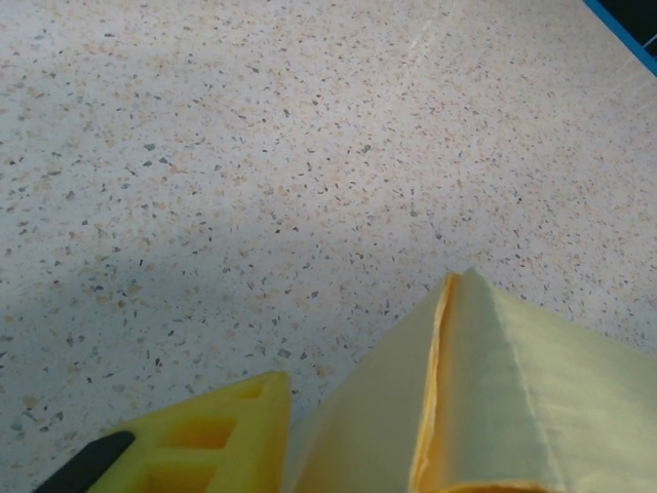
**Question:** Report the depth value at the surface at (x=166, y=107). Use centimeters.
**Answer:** Approx. 18.6 centimeters

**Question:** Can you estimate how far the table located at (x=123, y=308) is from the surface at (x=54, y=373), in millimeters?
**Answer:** Approx. 28 millimeters

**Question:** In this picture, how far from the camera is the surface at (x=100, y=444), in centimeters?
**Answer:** Approx. 6.0 centimeters

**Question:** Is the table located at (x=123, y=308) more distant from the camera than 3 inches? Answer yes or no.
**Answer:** Yes

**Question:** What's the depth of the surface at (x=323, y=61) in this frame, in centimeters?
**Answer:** Approx. 24.1 centimeters

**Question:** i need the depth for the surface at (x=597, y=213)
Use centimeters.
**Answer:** Approx. 26.6 centimeters

